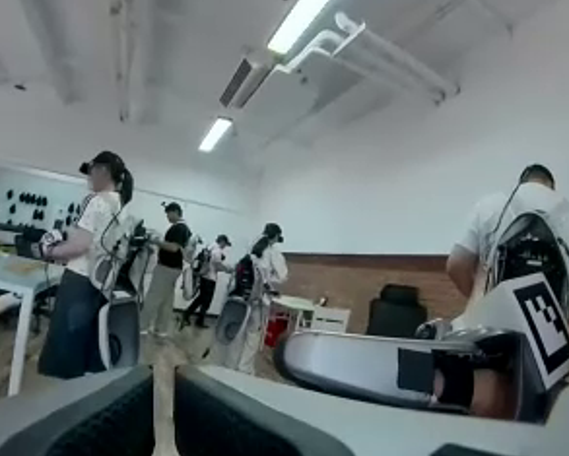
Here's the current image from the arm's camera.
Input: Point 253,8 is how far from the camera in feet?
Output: 8 ft
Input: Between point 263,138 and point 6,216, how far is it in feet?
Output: 17 ft
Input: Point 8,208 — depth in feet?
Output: 13 ft
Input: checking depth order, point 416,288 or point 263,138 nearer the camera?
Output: point 416,288
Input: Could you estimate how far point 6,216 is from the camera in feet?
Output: 13 ft
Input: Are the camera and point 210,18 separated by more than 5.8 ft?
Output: yep
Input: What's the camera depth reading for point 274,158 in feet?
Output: 19 ft
